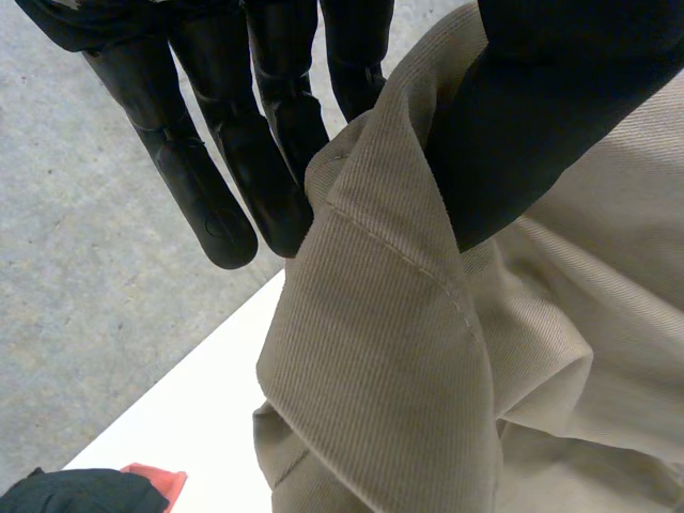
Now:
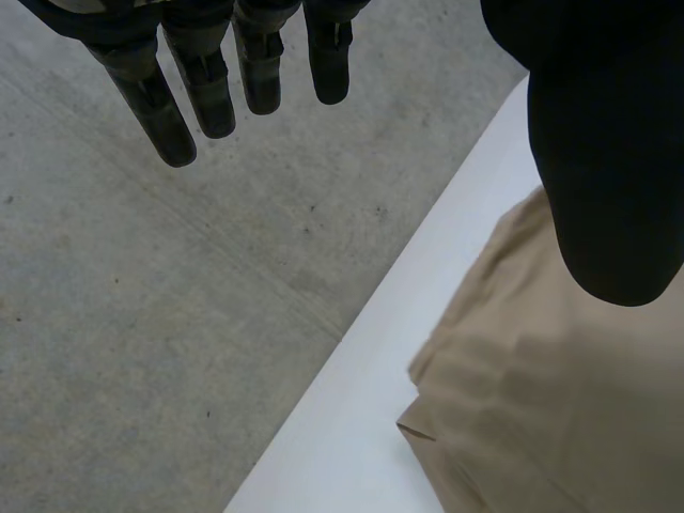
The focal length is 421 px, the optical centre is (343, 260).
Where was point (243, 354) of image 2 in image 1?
[167, 277]
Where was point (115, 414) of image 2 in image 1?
[20, 307]
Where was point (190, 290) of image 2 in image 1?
[128, 202]
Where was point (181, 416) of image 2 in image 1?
[91, 323]
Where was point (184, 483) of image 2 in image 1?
[80, 388]
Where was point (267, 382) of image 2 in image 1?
[185, 308]
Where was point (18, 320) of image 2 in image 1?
out of view
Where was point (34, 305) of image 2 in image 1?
out of view
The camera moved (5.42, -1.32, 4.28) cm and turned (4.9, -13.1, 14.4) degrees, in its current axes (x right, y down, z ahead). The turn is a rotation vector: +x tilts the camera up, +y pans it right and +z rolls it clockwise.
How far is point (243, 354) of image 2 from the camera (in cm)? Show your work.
In image 1: (167, 277)
Lens distortion: small
Corrected for the turn = (167, 277) rotated by (-4.9, 13.1, -14.4) degrees = (283, 340)
Shift in x = 283 − 243 = 40 px
Pixels from centre = 283 − 343 = -60 px
Depth = (focal length × move right − pixels from centre × move ahead) / shift = (421 × 5.42 − (-60) × 4.28) / 40 = (2281.82 − (-256.8)) / 40 = 2538.62 / 40 = 63.5 cm
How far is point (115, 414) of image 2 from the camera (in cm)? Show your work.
In image 1: (20, 307)
Lens distortion: small
Corrected for the turn = (20, 307) rotated by (-4.9, 13.1, -14.4) degrees = (169, 395)
Shift in x = 169 − 115 = 54 px
Pixels from centre = 169 − 343 = -174 px
Depth = (focal length × move right − pixels from centre × move ahead) / shift = (421 × 5.42 − (-174) × 4.28) / 54 = (2281.82 − (-744.72)) / 54 = 3026.54 / 54 = 56.0 cm
